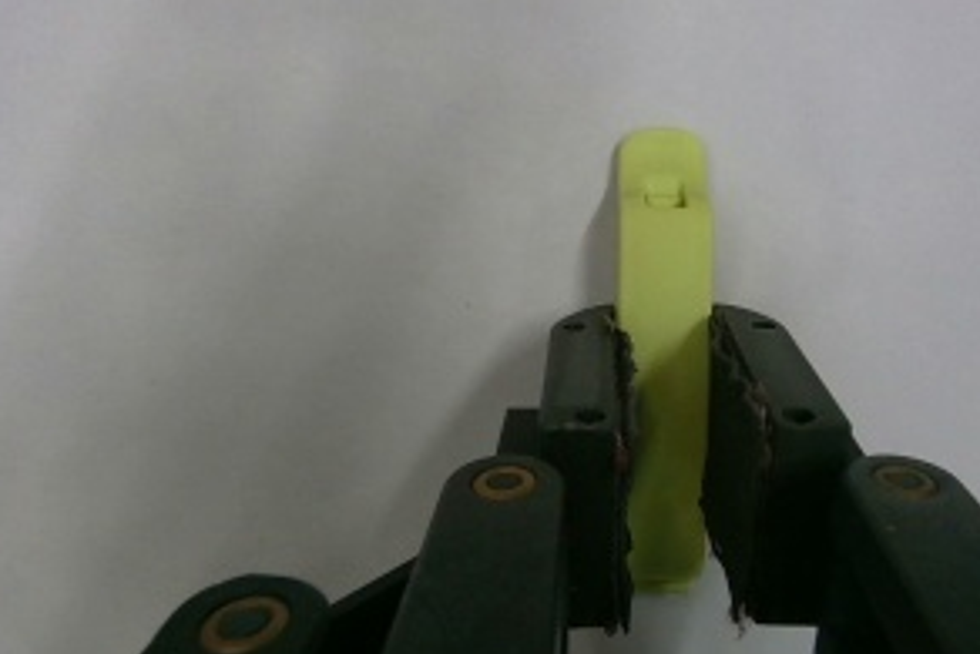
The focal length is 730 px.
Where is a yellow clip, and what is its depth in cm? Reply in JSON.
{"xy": [666, 330], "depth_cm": 8.8}
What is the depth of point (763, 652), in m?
0.113
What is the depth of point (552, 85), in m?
0.110
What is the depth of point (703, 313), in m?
0.088
